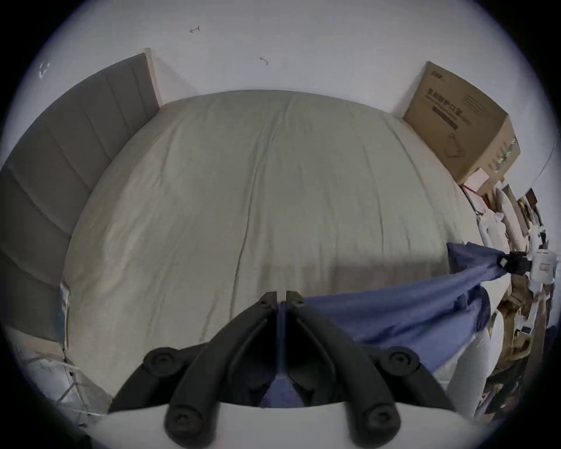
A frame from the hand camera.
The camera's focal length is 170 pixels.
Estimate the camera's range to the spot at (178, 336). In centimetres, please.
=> 17.6 cm
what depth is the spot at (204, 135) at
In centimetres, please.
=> 40.7 cm
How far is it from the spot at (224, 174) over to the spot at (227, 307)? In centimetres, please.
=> 25.6 cm
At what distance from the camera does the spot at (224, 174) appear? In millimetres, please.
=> 327 mm
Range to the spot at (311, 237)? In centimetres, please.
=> 27.1 cm
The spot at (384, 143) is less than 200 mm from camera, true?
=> No
